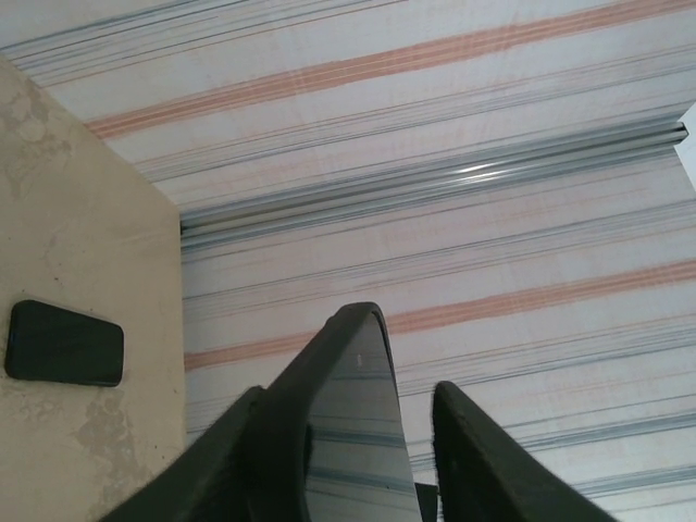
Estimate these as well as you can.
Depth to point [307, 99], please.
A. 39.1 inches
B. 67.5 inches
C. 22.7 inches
C
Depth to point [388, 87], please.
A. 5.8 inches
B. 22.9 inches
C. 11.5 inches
B
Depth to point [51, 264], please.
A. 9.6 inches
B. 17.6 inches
B
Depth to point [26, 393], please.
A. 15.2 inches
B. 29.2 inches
A
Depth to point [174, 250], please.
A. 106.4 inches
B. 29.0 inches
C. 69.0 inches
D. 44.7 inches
B
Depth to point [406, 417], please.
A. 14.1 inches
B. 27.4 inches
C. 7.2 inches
B
